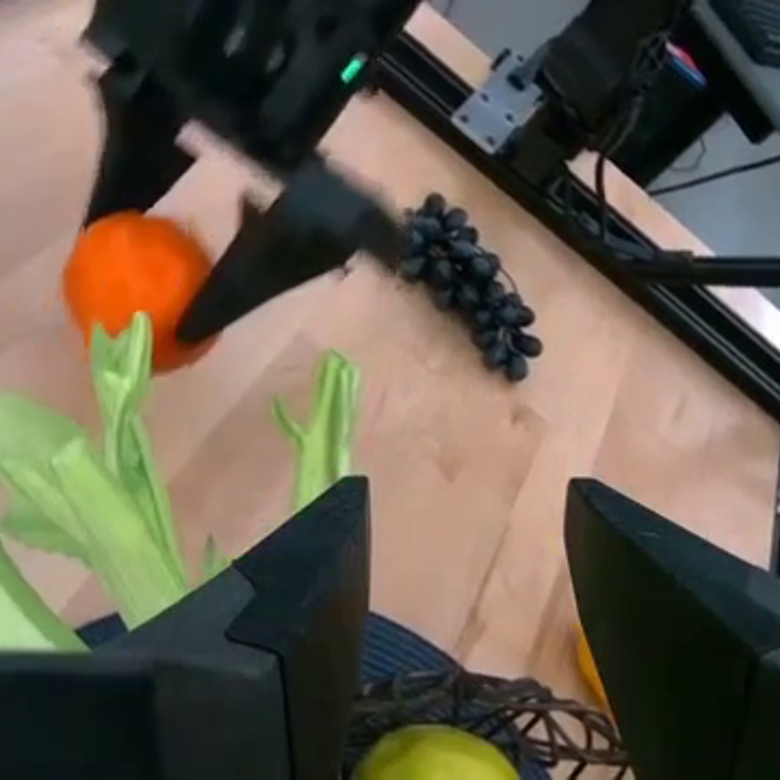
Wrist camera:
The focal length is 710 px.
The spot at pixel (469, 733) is 8.9 centimeters above the table.
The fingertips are 27.3 centimeters off the table.
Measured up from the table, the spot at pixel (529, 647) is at 0.0 centimeters.
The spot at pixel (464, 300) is 2.3 centimeters above the table.
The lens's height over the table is 36.0 centimeters.
